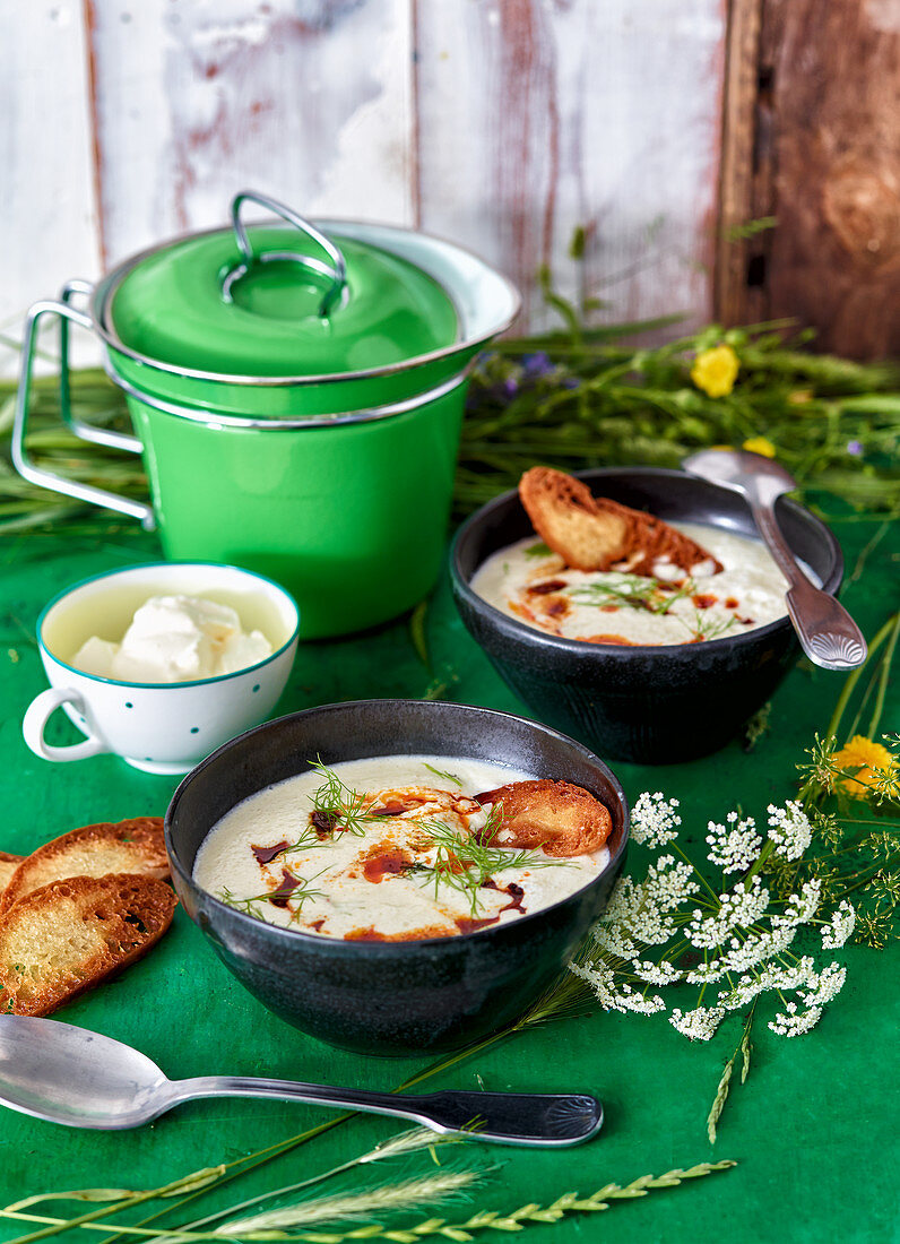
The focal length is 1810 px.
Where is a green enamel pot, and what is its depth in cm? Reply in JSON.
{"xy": [288, 400], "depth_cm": 69.1}
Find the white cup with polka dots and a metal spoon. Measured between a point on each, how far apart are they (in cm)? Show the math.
White cup with polka dots: pixel (157, 707), depth ~ 64.2 cm
Metal spoon: pixel (801, 596), depth ~ 64.8 cm
Gap across the image ~ 23.2 cm
Depth gap = 64.8 - 64.2 = 0.6 cm
Straight-line distance = sqrt(gap across the image**2 + depth gap**2) = sqrt(23.2**2 + 0.6**2) = 23.2 cm
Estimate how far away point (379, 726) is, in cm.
61.3
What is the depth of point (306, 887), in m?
0.554
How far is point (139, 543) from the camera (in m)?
0.843
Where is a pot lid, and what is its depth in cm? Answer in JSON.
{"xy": [279, 301], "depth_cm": 72.2}
